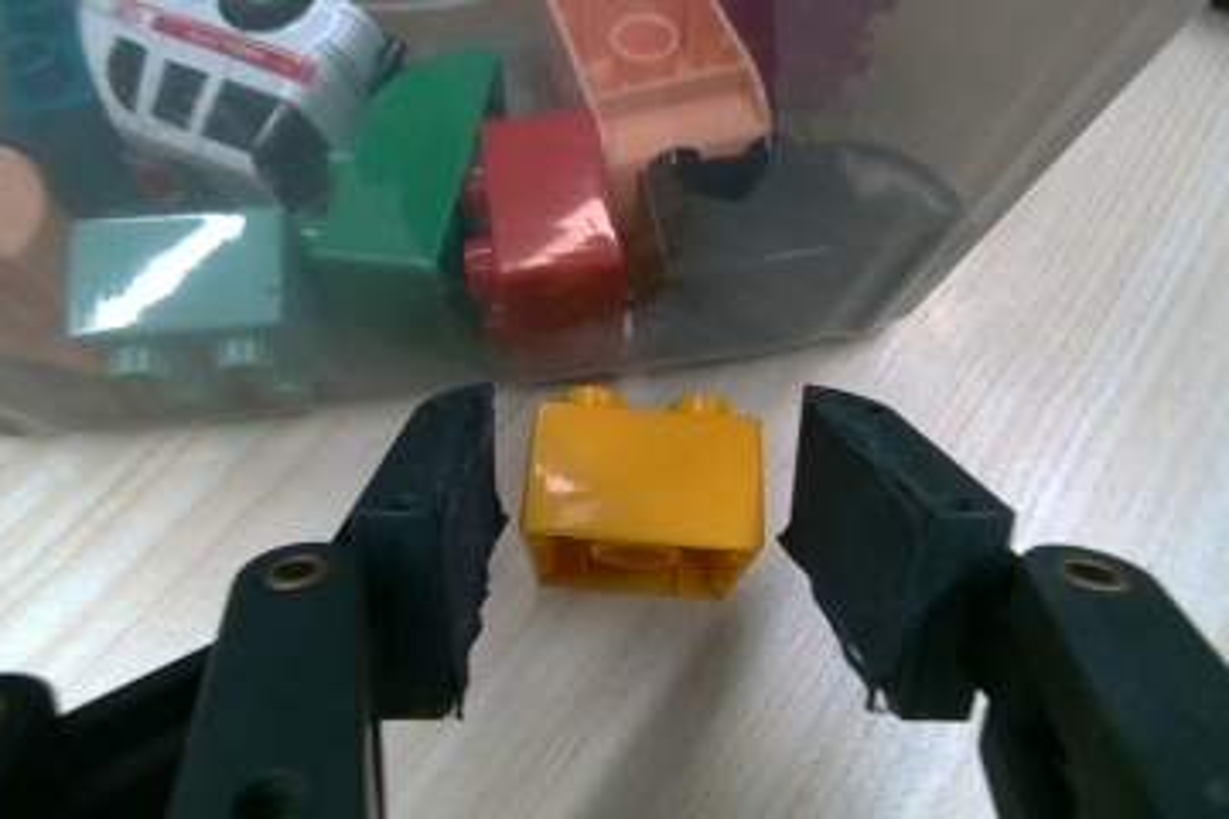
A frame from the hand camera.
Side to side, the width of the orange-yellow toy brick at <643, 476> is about 2.9cm.
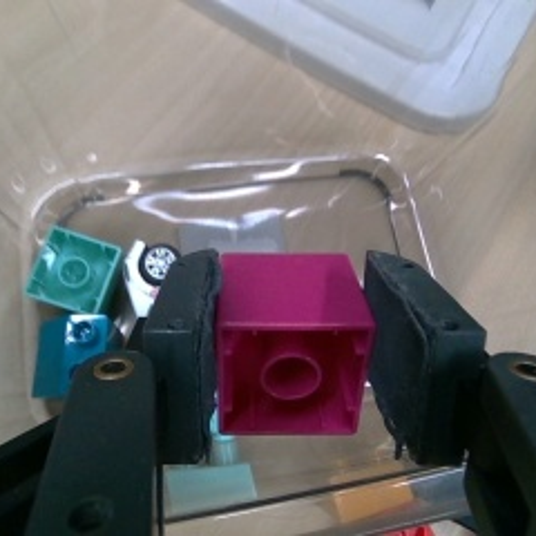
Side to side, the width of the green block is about 3.5cm.
